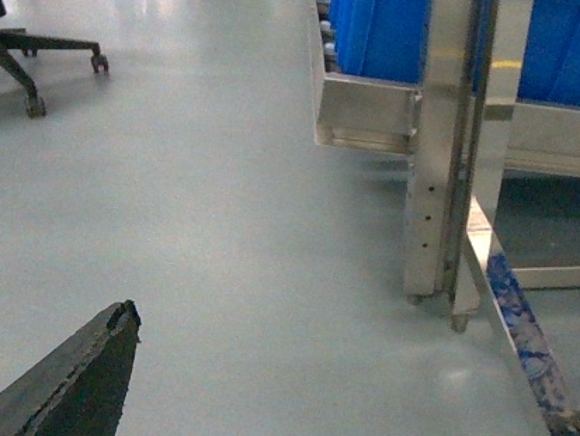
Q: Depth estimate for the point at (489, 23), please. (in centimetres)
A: 62.5 cm
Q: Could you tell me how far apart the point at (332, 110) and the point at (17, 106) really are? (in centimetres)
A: 126.0 cm
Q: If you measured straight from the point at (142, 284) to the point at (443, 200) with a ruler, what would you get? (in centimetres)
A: 53.4 cm
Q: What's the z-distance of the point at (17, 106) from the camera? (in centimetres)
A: 167.8 cm
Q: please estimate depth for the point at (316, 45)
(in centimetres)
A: 92.9 cm
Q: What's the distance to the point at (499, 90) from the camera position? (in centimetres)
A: 64.7 cm
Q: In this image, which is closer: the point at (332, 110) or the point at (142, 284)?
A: the point at (332, 110)
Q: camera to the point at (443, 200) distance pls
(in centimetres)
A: 79.7 cm
